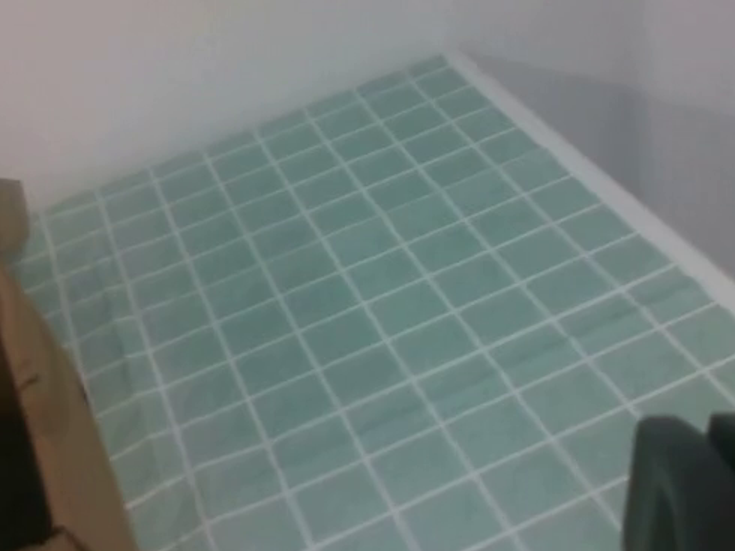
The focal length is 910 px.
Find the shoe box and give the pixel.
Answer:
(62,452)

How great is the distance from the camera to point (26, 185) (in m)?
0.673

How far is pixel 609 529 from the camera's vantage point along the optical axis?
1.458ft

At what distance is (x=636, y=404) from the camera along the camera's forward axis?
1.616 ft

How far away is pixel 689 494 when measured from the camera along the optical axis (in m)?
0.078
